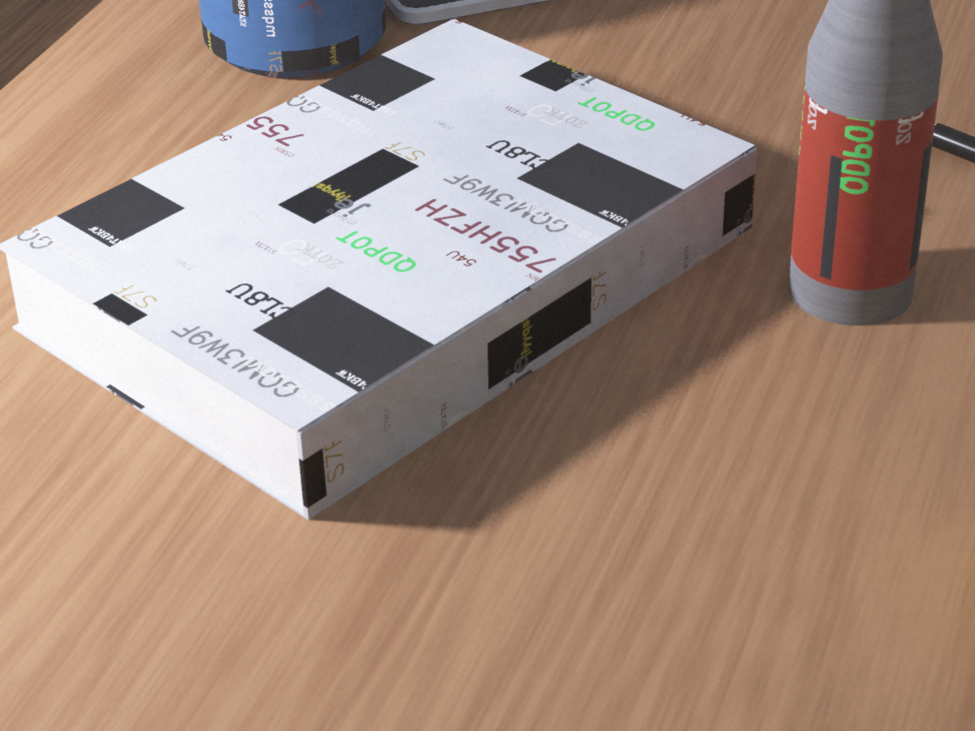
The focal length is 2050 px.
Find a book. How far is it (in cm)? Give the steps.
Pixel: (377, 256)
Edge pixels: (120, 398), (687, 117)
Size in the image = sqrt((687 - 120)^2 + (398 - 117)^2) = 633 px
Real size: about 23.4 cm
Depth = focal length * real size / size in the image = 2050 * 23.4 / 633 = 75.8 cm
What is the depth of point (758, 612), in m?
0.600
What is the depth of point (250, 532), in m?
0.633
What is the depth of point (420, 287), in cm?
67.7
